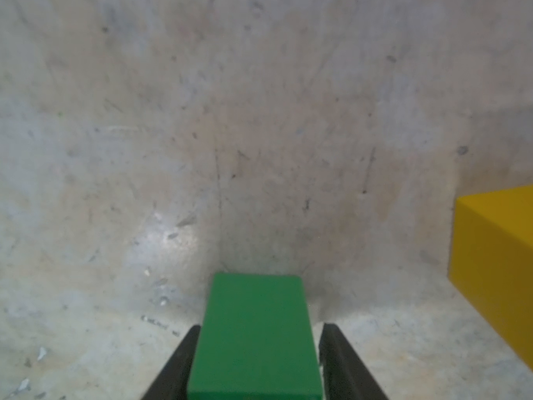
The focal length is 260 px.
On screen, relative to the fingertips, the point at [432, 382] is lower.
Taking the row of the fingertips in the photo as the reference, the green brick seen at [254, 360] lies below it.
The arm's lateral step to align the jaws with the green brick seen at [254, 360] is 0.4 centimeters left.
